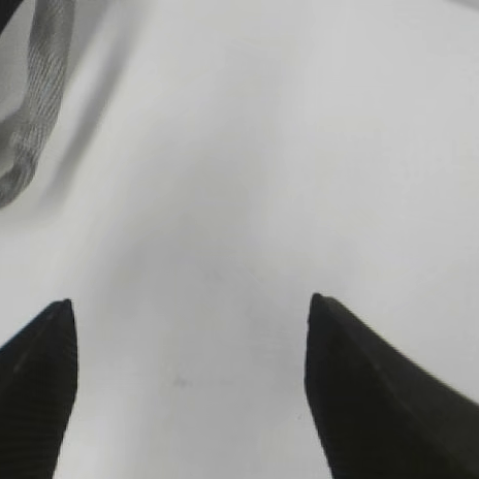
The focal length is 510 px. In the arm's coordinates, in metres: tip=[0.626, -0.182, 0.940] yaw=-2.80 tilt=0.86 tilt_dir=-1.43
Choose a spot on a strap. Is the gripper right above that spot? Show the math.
Strap: at (29, 134)
Going straight down, the gripper lands at: (120, 397)
Gap right in the picture ≈ -0.061 m
Gap up in the picture ≈ 0.151 m
Picture right, in the arm's axes = (cos(yaw), sin(yaw)) = (cos(-2.80), sin(-2.80)) = (-0.942, -0.335)
Picture up, in the arm's axes = (-sin(yaw), cos(yaw)) = (0.335, -0.942)
Move = gap right × picture right + gap up × picture up = -0.061 × (-0.942, -0.335) + 0.151 × (0.335, -0.942) = (0.108, -0.122) m
New position = tip + move = (0.626, -0.182) + (0.108, -0.122) = (0.734, -0.304) m
Length of the move = √(0.108² + (-0.122)²) = 0.163 m
Lined up (within 0.02 m)? 0.163 ≥ 0.02, so no
